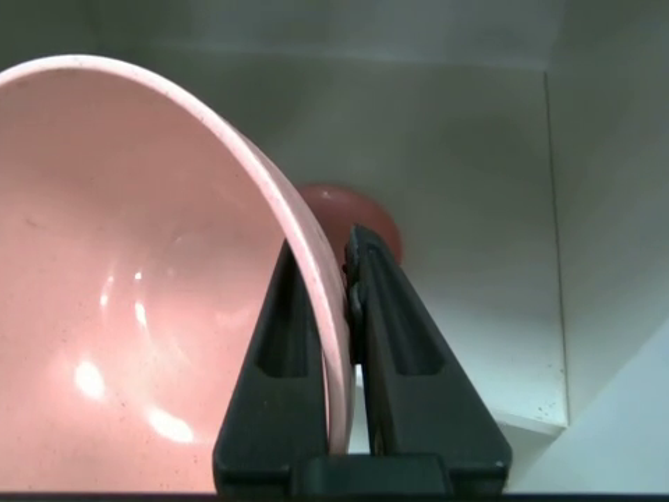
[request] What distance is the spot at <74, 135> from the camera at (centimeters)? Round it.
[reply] 13 centimeters
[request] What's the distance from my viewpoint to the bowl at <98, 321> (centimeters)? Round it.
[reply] 16 centimeters
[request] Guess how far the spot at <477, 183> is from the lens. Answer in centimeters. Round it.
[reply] 44 centimeters
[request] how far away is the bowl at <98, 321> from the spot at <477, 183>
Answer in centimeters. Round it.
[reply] 36 centimeters
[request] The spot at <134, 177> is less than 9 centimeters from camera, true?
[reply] no
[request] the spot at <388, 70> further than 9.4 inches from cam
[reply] yes
